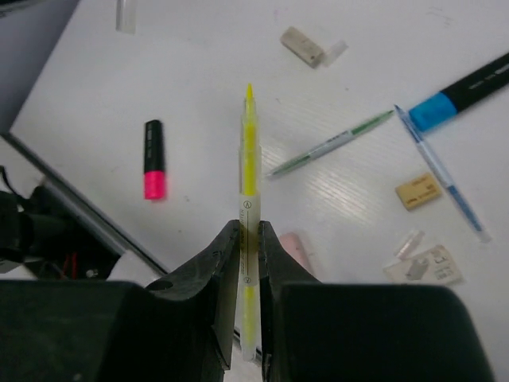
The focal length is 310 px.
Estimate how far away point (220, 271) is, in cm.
8.7
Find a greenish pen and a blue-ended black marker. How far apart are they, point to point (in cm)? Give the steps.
Greenish pen: pixel (345, 137), depth ≈ 31.8 cm
Blue-ended black marker: pixel (487, 79), depth ≈ 27.4 cm
Gap across the image ≈ 12.3 cm
Depth gap = 31.8 − 27.4 = 4.4 cm
Straight-line distance = √(gap across the image² + depth gap²) = √(12.3² + 4.4²) = 13.1 cm
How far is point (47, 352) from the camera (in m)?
0.030
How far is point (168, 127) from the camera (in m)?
0.410
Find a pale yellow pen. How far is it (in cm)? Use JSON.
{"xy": [250, 154], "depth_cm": 13.4}
